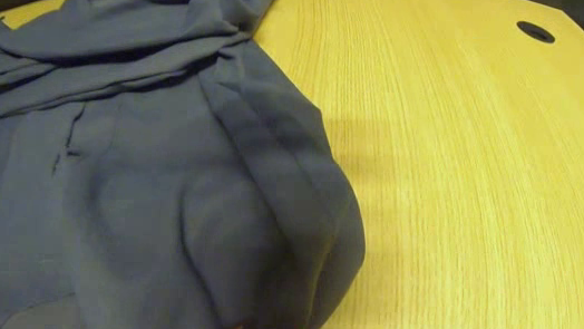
Which of these is closer to the viewer: the spot at pixel (439, 57) or the spot at pixel (226, 240)? Reply in plain English.

Pretty sure it's the spot at pixel (226, 240).

Depth of the table at (504, 218) from the viewer? Reply in plain English.

I'd say 20.4 cm.

Of the garment at (103, 195) and the spot at pixel (17, 16), which lies nearer to the camera? Reply in plain English.

It's the garment at (103, 195).

